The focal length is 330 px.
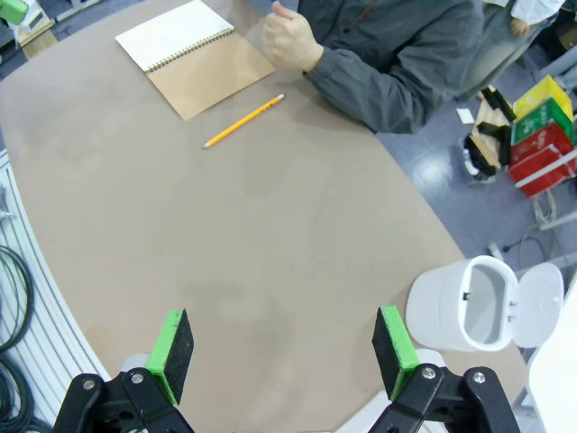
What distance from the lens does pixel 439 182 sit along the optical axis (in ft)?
5.662

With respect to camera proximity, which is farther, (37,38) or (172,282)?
(37,38)

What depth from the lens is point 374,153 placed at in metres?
0.574

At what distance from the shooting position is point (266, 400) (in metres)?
0.422

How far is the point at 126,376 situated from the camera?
3.43 inches

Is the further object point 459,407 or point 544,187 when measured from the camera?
point 544,187

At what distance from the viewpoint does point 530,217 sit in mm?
1855

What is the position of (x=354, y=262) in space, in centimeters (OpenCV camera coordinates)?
(10.5, 6.1, 50.8)

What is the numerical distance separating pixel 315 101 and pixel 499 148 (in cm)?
194.3

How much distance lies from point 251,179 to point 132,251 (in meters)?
0.213

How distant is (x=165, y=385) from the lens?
96 millimetres

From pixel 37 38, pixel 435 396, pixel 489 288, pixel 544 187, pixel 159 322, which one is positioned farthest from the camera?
pixel 544 187

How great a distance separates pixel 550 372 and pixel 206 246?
0.829 metres

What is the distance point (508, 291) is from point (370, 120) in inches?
14.58

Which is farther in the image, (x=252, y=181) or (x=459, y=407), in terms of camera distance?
(x=252, y=181)

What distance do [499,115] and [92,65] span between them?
254.2 centimetres

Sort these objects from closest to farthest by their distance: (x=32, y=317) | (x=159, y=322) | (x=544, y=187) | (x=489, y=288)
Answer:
(x=159, y=322), (x=489, y=288), (x=32, y=317), (x=544, y=187)

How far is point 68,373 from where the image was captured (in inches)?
18.83

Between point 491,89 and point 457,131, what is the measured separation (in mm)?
681

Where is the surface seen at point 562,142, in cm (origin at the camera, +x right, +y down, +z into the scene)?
(181.8, -53.9, 157.6)

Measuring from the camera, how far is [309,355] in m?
0.453

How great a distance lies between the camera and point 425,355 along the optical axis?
0.101 meters

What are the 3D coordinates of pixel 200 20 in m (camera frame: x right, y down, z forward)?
(-0.185, -0.429, 0.584)
